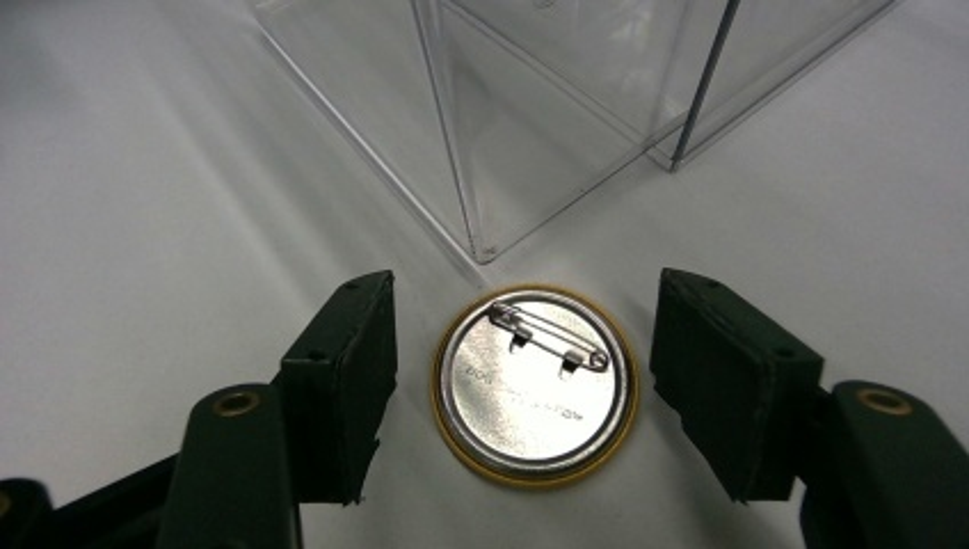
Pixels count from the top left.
the round metal-backed pin badge at (x=535, y=371) width estimate (inches): 1.7
depth of the round metal-backed pin badge at (x=535, y=371) (inches): 4.2
